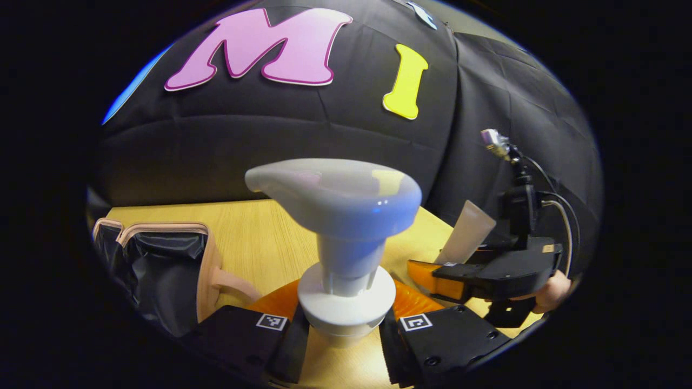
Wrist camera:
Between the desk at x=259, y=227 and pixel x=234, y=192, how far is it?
12.5 cm or so.
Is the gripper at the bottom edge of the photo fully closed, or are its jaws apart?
Jaws apart, partly open
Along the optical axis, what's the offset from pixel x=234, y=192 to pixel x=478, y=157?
Roughly 19.5 cm.
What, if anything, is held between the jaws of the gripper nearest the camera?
A white pump dispenser top
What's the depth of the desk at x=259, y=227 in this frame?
About 33.5 cm from the camera.
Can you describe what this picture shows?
A fisheye view shows a gripper holding a white pump dispenser top over a light wooden table, with a pink-trimmed black-lined case on the left, another robotic gripper on the right, and large colourful letters on a black backdrop behind.
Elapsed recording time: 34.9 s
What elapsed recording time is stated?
The stated elapsed recording time is 34.9 seconds.
